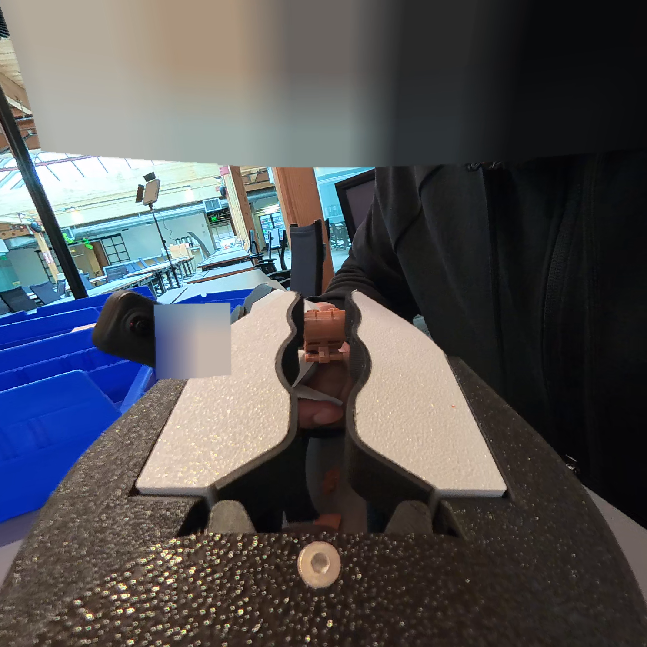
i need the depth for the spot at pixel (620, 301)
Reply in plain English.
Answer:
I'd say 6.6 inches.
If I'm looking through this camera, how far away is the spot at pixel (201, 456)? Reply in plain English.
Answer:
2.7 inches, roughly.
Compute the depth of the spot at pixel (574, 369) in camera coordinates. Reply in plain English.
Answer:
Looks like 7.8 inches.
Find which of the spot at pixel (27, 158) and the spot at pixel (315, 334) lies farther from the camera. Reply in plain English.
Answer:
I'd go with the spot at pixel (27, 158).
